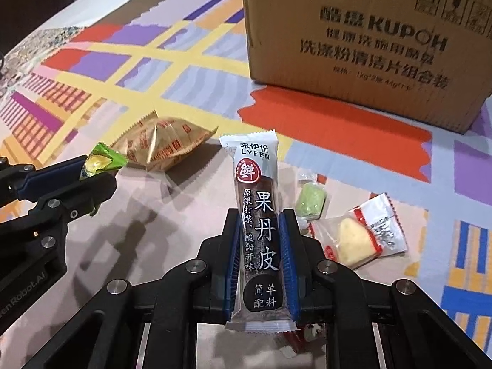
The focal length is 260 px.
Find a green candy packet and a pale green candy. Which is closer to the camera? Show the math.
Green candy packet: pixel (103, 161), depth ≈ 14.3 cm
Pale green candy: pixel (312, 200), depth ≈ 17.9 cm
Compare the depths: 14.3 < 17.9
Answer: green candy packet
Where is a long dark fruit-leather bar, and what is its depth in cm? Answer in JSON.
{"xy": [259, 219], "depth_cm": 10.5}
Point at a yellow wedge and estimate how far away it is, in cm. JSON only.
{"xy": [363, 232], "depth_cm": 15.8}
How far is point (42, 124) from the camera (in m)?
0.272
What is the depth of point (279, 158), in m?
0.213
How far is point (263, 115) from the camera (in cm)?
24.5
